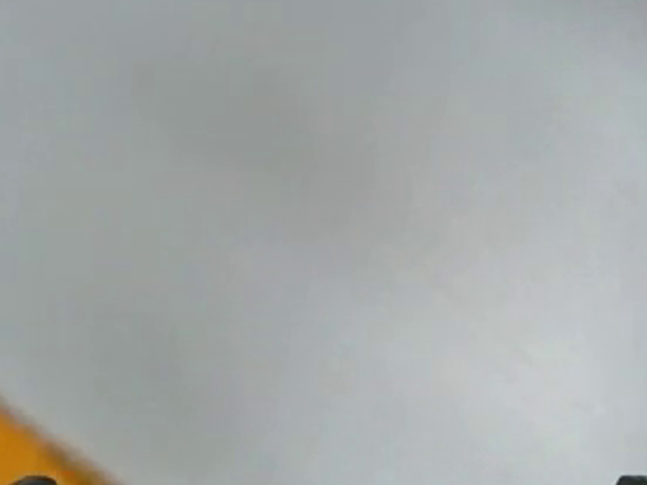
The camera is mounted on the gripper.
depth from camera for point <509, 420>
About 35.6 cm.
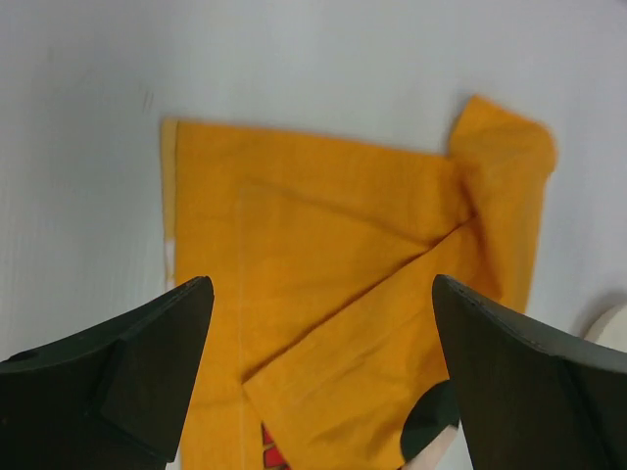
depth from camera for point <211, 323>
About 28.6 cm.
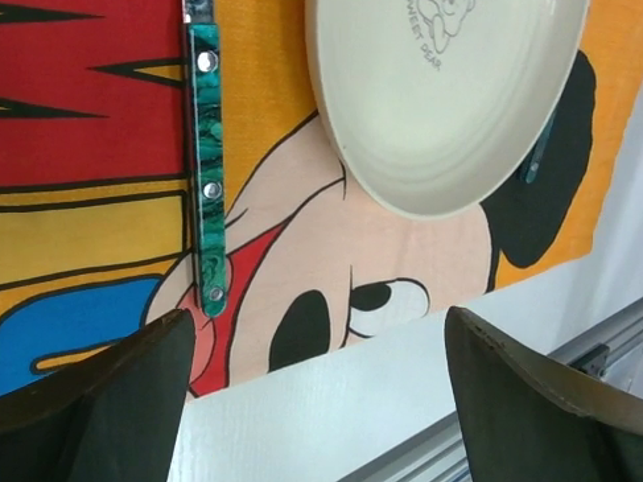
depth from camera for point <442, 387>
About 40.6 cm.
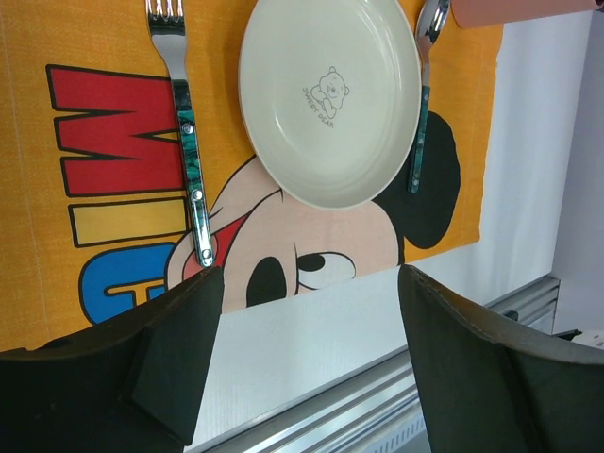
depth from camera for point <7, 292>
About 21.4 cm.
